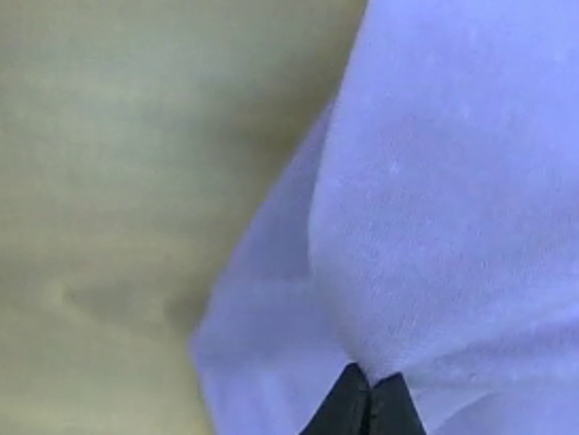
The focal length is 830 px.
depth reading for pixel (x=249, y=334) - 238 mm
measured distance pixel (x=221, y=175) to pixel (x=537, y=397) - 114 mm
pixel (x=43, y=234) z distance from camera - 239 mm
